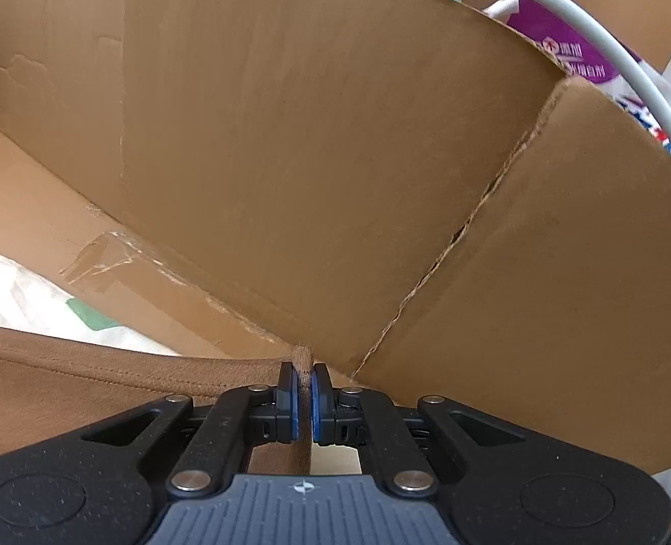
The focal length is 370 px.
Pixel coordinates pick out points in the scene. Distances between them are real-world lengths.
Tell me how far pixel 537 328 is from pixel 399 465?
12.6cm

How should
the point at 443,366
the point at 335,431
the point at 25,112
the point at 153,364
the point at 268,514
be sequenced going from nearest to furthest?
the point at 268,514, the point at 335,431, the point at 153,364, the point at 443,366, the point at 25,112

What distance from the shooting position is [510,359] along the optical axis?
17.6 cm

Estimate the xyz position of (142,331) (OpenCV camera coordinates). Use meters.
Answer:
(-0.123, 0.038, 0.220)

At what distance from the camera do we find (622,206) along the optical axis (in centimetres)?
10.5

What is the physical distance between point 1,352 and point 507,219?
24.0cm

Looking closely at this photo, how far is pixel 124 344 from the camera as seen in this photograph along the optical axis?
0.199 m

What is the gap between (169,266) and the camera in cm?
25.9

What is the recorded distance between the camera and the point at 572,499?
0.046 m

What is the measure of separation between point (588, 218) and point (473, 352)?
3.76 inches

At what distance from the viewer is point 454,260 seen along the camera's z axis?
159mm

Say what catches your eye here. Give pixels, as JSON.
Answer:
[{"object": "white cable", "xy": [594, 31]}]

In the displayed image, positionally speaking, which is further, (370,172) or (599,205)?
(370,172)

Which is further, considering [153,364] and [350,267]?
[350,267]

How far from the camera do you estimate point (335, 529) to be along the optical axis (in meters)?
0.046

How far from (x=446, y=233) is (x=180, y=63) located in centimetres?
15.3

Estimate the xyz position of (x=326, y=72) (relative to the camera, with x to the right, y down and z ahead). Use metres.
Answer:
(-0.003, -0.080, 0.136)

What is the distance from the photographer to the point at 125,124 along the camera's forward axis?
0.660 ft
